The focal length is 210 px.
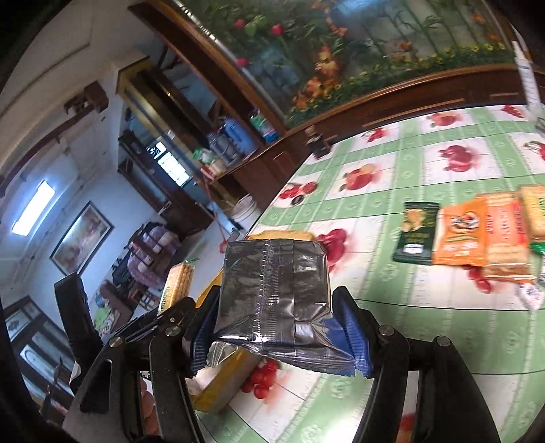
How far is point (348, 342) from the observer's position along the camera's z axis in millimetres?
79

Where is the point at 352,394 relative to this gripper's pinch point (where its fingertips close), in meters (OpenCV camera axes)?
(0.067, 0.111, 0.014)

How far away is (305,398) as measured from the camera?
166 mm

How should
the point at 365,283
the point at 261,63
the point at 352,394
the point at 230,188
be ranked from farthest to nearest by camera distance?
the point at 230,188, the point at 261,63, the point at 365,283, the point at 352,394

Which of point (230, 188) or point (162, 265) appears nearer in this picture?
point (230, 188)

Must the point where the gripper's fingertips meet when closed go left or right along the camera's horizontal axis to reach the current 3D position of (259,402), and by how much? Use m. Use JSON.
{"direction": "left", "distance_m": 0.023}

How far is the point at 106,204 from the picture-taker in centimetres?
373.6

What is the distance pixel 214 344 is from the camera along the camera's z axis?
0.286ft

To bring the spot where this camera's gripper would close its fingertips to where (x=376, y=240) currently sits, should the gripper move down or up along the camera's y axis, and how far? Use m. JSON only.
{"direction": "up", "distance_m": 0.028}

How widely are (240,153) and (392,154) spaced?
156.5 centimetres

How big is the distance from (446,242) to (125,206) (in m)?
5.55

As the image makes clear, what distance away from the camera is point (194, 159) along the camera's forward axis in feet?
6.66

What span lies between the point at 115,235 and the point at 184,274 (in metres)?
5.22

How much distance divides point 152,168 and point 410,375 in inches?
163.40

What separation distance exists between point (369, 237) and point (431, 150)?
0.764ft

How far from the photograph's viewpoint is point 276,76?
112.0 centimetres

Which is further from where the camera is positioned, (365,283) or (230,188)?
(230,188)

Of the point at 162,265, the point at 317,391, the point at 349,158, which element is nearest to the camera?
the point at 317,391

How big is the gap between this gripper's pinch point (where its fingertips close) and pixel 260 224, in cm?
37.3

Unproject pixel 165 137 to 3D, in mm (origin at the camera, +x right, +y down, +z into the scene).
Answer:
(-1272, -1098, 1932)

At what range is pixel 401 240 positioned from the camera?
0.725ft

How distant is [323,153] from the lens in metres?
0.59

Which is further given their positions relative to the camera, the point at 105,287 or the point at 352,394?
the point at 105,287

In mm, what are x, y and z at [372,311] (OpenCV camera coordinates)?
(100, 81, 197)

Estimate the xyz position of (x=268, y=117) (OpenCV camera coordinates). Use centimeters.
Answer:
(-7.0, -85.0, 134.8)

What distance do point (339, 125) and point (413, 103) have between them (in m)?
0.50

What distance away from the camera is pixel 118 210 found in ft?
12.97
